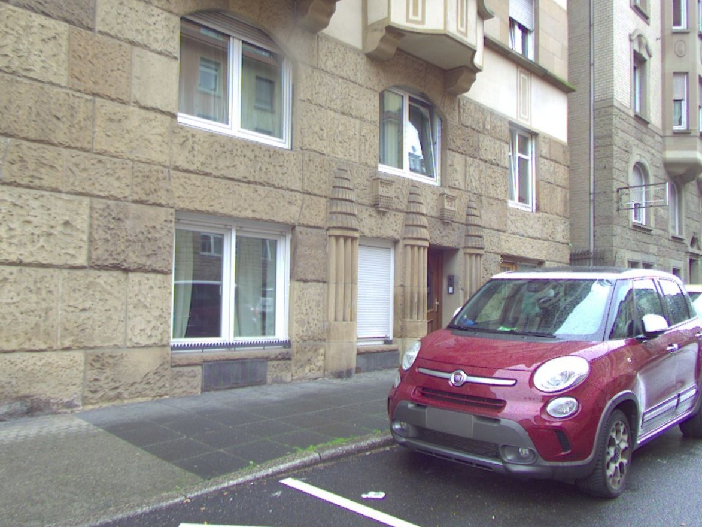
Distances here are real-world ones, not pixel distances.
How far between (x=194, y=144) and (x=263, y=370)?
305cm

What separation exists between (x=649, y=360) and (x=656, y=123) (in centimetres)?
1770

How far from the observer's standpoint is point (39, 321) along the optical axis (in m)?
5.73

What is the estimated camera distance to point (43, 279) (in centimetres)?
579

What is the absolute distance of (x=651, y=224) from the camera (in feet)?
63.6

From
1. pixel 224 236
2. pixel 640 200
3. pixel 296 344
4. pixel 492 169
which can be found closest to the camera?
pixel 224 236

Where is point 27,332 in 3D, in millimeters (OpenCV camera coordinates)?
(-3275, 665, 5634)

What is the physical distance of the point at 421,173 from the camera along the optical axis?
11.1 meters

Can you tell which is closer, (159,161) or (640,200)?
(159,161)

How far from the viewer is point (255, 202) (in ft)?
26.0

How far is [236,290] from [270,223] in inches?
42.5

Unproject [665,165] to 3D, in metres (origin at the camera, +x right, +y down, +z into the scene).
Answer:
(10.06, -3.04, 20.95)

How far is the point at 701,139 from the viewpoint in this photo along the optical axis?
21145mm

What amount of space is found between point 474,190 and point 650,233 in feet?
32.9

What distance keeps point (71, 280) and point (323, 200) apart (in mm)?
4012

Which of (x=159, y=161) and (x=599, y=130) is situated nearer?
(x=159, y=161)

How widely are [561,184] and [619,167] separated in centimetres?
385

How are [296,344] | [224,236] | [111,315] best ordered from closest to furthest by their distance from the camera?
[111,315] < [224,236] < [296,344]

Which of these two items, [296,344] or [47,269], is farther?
[296,344]

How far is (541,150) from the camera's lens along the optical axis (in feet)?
47.2

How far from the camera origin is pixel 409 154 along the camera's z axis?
37.4 feet

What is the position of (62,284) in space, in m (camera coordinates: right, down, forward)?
(-3.06, 0.21, 5.97)

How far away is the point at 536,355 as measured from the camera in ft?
14.7
